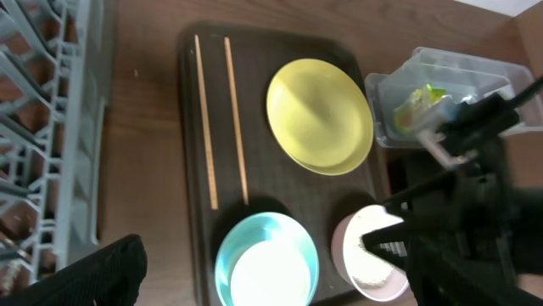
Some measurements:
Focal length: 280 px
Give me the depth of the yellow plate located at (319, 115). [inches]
17.2
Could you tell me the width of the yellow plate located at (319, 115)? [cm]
18.6
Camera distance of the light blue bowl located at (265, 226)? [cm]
31.2
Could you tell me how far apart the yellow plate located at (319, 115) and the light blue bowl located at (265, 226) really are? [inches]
8.1
